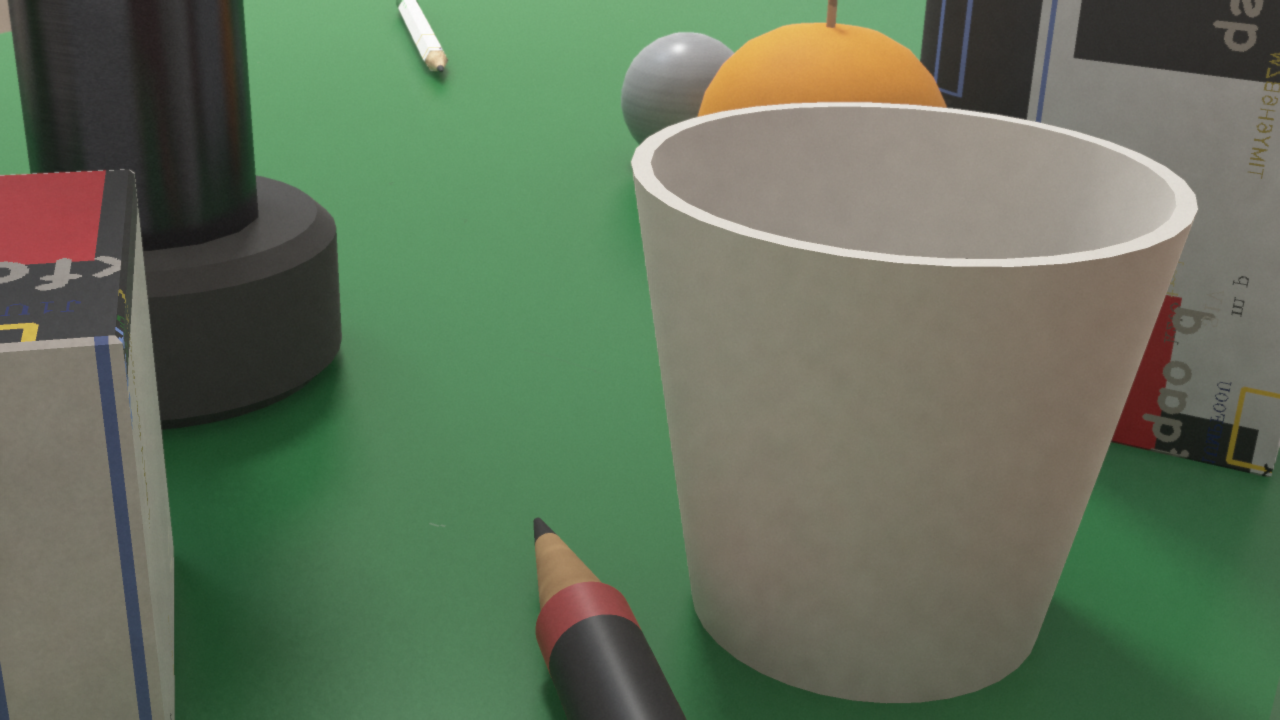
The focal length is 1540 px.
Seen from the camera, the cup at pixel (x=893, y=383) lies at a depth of 0.209 metres.
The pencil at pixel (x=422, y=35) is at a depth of 0.640 metres.
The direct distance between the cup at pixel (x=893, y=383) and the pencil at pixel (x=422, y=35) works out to 0.469 metres.
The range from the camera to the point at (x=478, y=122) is 0.551 metres.
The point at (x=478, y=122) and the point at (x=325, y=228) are 0.218 metres apart.
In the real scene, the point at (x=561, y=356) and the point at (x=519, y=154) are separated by 0.170 metres, point to point.
